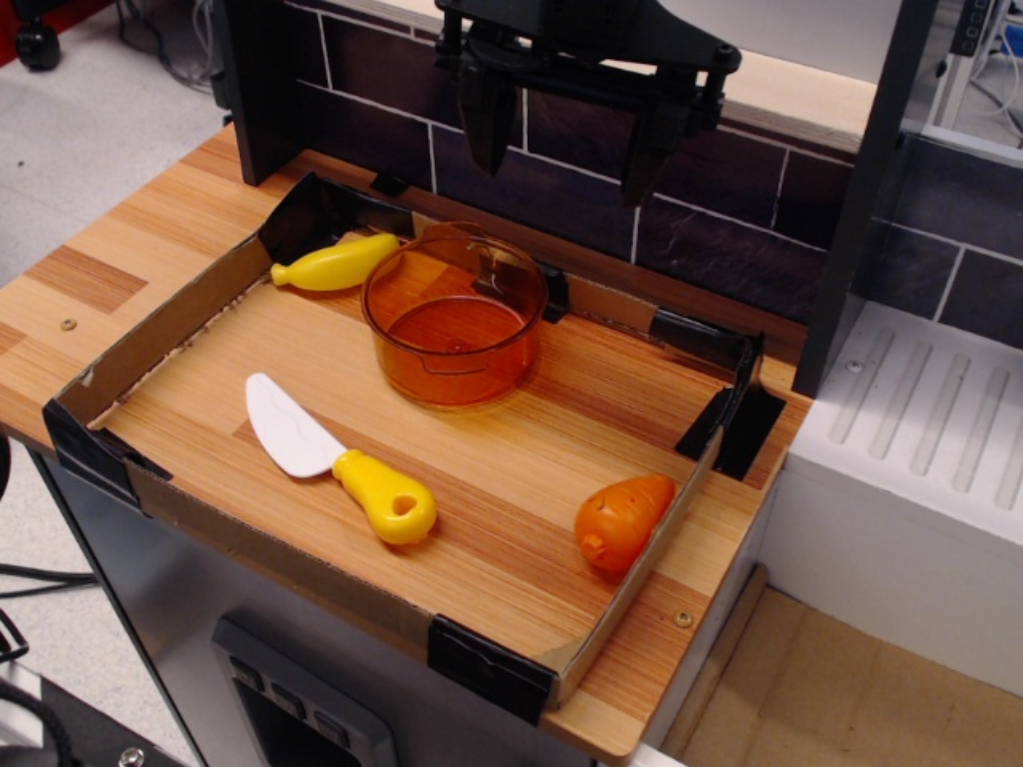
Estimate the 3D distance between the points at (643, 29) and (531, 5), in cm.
3.8
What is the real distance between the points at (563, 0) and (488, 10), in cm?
3.1
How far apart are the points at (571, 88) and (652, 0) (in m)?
0.04
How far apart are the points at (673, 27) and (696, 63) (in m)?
0.02
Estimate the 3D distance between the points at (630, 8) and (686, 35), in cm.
2.9
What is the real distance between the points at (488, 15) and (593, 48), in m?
0.04
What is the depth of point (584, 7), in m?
0.30
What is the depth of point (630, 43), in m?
0.32
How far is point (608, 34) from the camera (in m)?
0.31
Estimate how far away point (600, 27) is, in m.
0.31
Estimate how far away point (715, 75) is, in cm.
32.2
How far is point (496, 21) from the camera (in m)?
0.32
